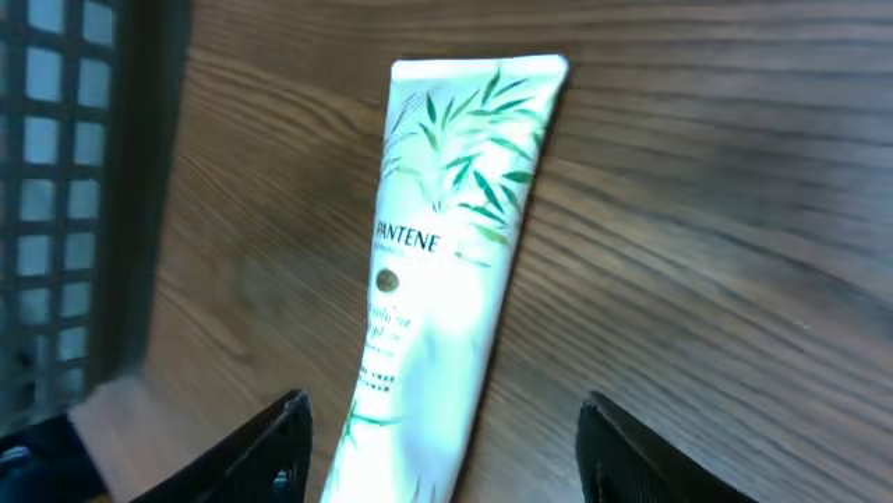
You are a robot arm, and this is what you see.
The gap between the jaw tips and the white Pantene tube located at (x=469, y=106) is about 4 inches.
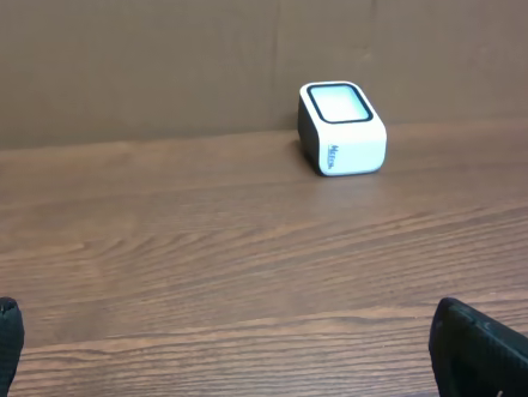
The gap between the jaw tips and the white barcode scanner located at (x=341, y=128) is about 17 inches.
